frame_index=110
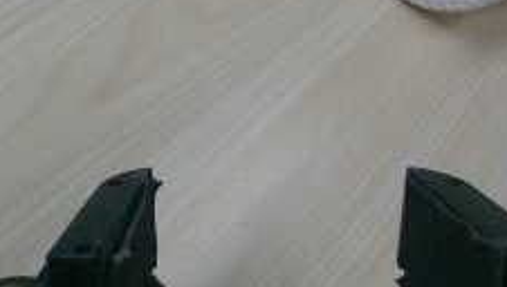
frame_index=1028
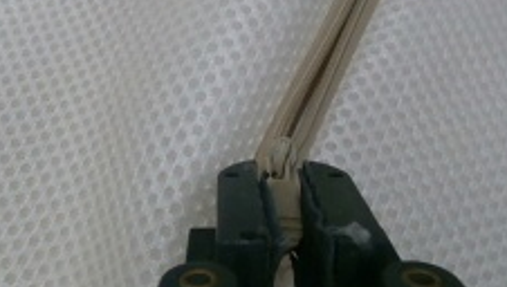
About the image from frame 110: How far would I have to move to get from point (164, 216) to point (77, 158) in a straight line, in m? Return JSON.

{"estimate_m": 0.037}

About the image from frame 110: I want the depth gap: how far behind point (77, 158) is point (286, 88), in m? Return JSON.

{"estimate_m": 0.030}

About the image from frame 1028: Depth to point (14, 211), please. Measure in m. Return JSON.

{"estimate_m": 0.124}

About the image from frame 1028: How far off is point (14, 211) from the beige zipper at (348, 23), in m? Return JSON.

{"estimate_m": 0.105}

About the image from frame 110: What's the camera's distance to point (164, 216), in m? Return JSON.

{"estimate_m": 0.154}

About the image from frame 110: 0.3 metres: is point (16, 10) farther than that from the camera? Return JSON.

{"estimate": false}

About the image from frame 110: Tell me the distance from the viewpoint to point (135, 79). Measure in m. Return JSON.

{"estimate_m": 0.184}

